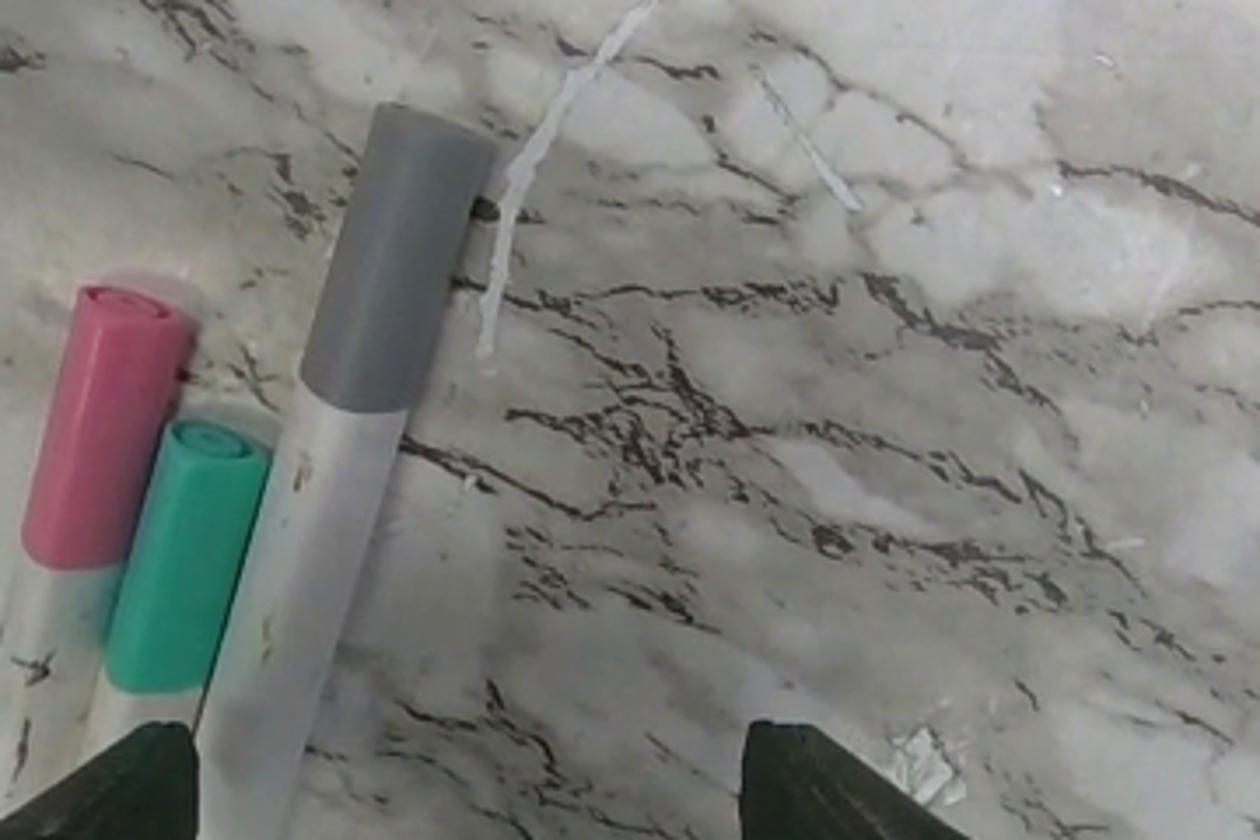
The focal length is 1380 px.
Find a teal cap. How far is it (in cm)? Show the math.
Pixel: (211, 470)
Opposite edges: (148, 690), (223, 428)
Apparent size = sqrt((223 - 148)^2 + (690 - 428)^2) = 273 px
Real size ≈ 3.2 cm
Distance from the camera = focal length * real size / apparent size = 1380 * 3.2 / 273 = 16.2 cm
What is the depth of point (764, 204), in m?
0.144
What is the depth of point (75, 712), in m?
0.166
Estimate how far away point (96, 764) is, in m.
0.129
